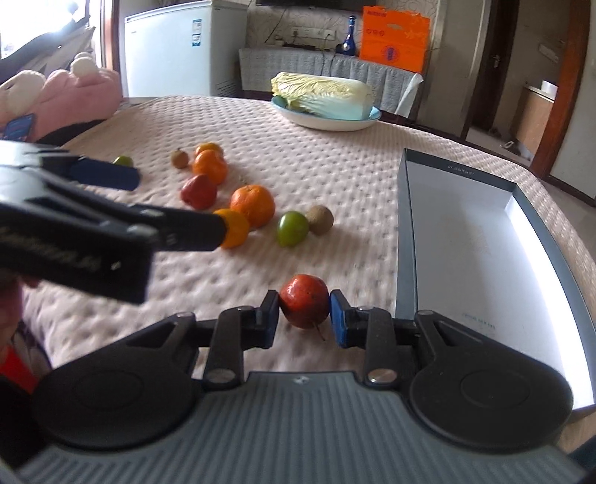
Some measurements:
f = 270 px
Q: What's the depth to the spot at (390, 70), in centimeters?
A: Approximately 142.6 centimeters
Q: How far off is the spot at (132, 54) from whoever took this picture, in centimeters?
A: Approximately 149.7 centimeters
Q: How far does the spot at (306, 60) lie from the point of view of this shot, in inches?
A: Approximately 60.8 inches
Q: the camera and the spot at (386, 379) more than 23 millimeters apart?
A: Yes
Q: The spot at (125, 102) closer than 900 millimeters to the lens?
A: Yes
